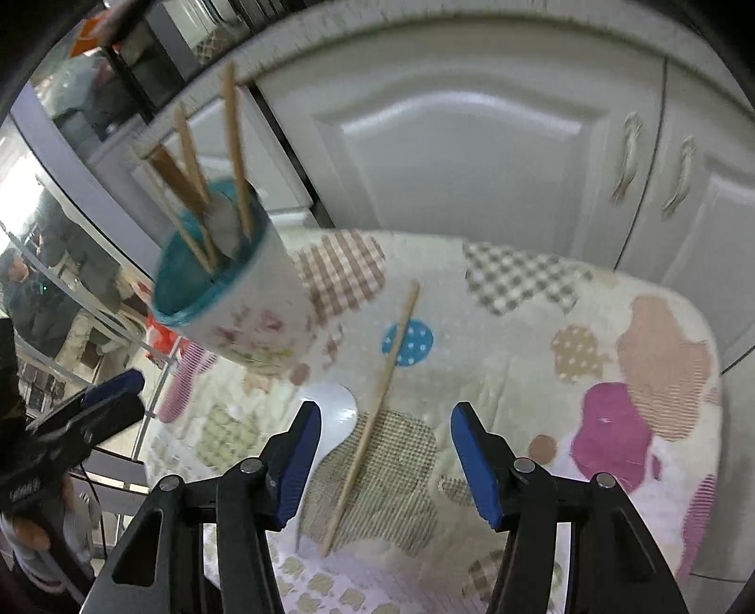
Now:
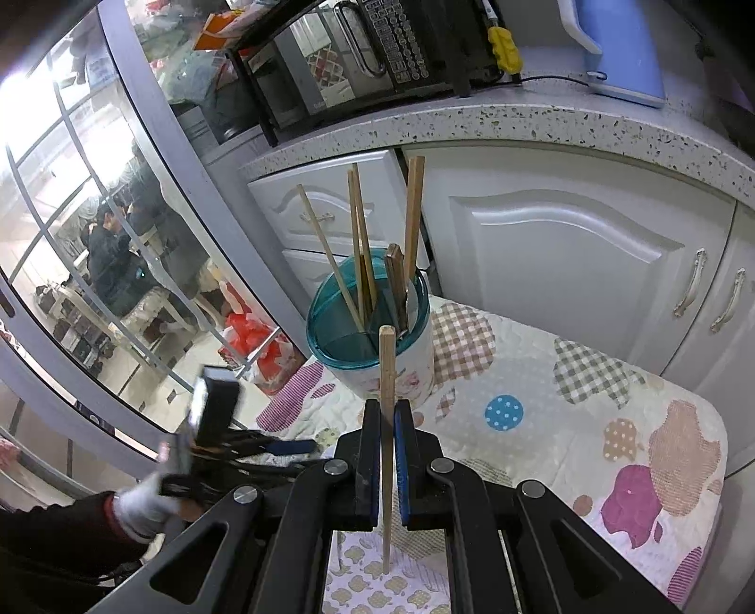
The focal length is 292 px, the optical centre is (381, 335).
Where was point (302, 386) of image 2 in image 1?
[189, 363]
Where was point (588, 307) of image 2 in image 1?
[503, 207]
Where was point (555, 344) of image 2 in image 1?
[463, 248]
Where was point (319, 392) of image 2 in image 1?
[204, 366]
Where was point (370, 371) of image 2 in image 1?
[205, 319]
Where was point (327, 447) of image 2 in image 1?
[218, 426]
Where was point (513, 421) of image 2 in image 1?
[420, 350]
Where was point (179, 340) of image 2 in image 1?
[117, 358]
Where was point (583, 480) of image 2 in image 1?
[536, 414]
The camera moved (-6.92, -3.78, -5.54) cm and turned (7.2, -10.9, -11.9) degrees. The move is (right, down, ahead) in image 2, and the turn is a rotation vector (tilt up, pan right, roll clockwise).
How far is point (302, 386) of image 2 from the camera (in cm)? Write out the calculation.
Same point in image 1: (189, 363)
Lens distortion: too large to triangulate
Depth ≈ 39.0 cm
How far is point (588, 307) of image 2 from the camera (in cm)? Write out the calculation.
Same point in image 1: (503, 207)
Lens distortion: too large to triangulate
Depth ≈ 34.0 cm
